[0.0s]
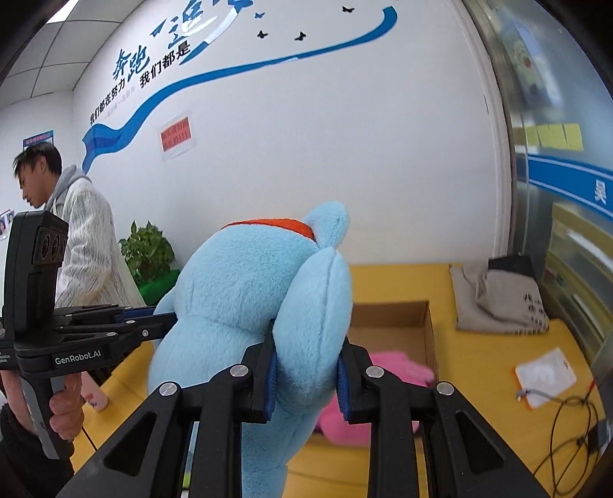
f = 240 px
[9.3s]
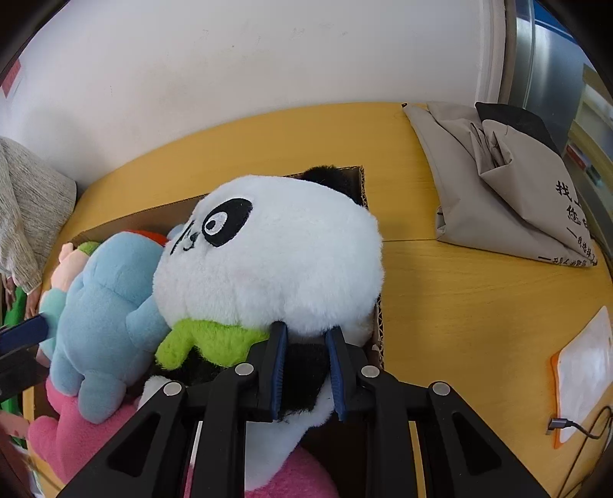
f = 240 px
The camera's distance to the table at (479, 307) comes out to 15.9 cm.
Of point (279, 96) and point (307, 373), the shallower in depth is point (307, 373).
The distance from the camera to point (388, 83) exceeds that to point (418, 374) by 19.4 cm.
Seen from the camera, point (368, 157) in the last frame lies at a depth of 27.9 cm.
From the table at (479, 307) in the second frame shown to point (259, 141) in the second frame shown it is 38.6 cm.
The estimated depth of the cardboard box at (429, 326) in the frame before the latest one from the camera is 43.8 cm.
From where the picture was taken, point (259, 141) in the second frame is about 35.5 cm away.
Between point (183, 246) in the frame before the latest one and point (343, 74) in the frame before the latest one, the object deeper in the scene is point (183, 246) in the frame before the latest one.
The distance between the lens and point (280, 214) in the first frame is 91.2 cm.
